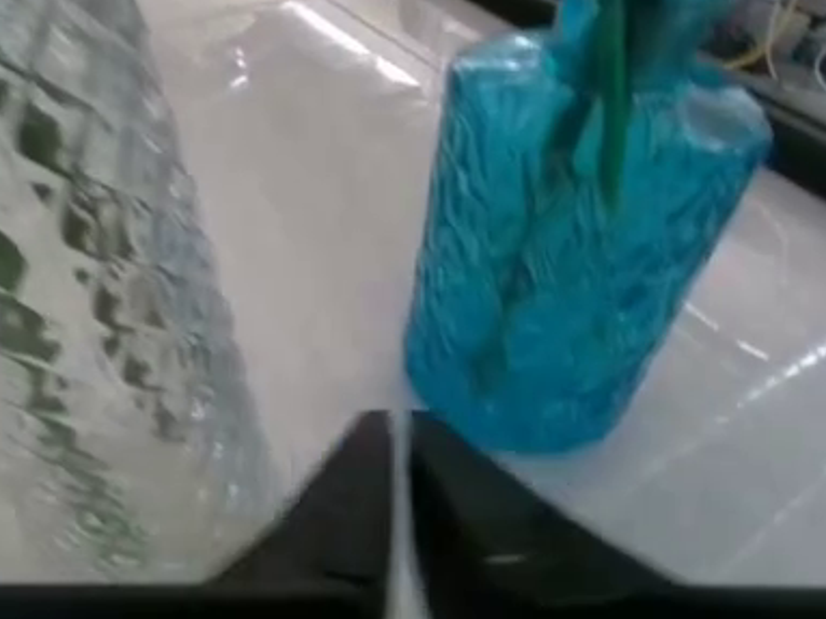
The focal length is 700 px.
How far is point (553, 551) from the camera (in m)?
0.063
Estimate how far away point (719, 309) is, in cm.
22.6
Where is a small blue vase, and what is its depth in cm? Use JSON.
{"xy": [574, 238], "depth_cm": 14.3}
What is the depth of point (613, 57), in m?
0.129
